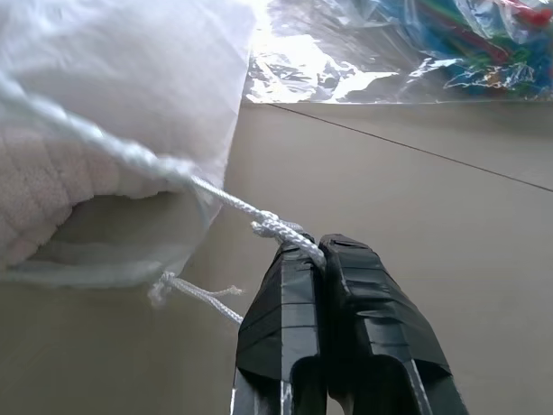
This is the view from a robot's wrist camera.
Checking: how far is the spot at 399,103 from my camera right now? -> Close to 246 millimetres.
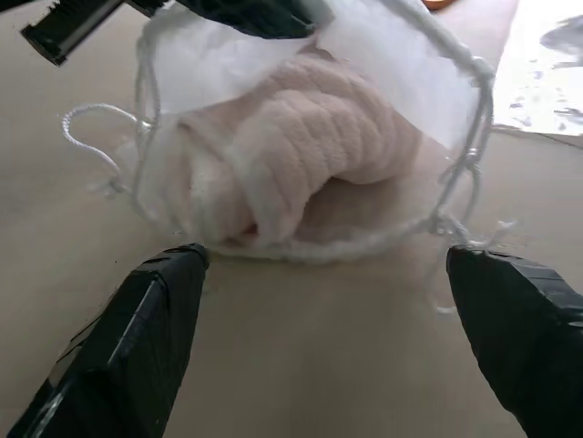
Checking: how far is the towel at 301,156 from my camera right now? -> Close to 151 millimetres.
